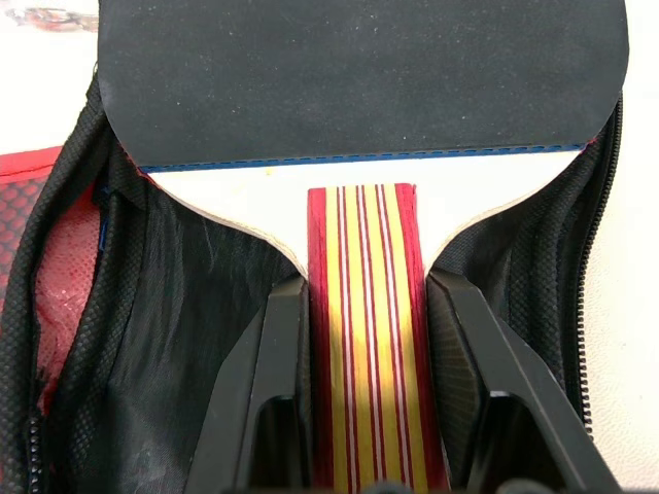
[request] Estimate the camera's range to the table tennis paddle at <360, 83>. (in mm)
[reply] 109mm.
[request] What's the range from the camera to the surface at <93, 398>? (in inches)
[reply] 4.2in.
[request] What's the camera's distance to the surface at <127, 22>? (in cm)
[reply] 11.7cm.
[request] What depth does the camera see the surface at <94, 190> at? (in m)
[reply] 0.125m.
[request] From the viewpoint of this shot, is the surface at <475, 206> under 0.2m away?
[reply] Yes.
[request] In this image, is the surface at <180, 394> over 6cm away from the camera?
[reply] Yes.
